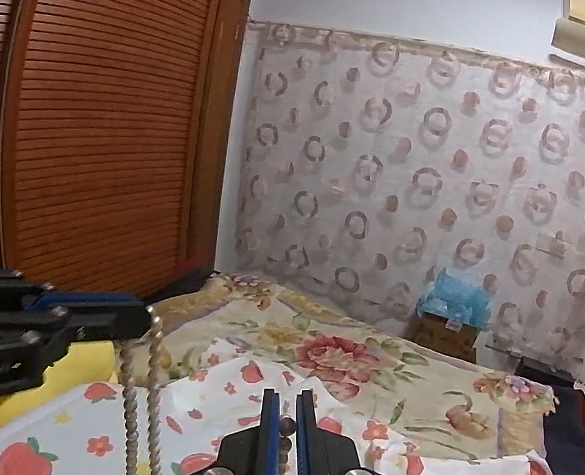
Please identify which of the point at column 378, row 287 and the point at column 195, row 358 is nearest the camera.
the point at column 195, row 358
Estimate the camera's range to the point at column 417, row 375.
about 1.14 m
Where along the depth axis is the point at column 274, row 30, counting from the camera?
about 2.17 m
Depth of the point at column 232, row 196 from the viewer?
about 2.48 m
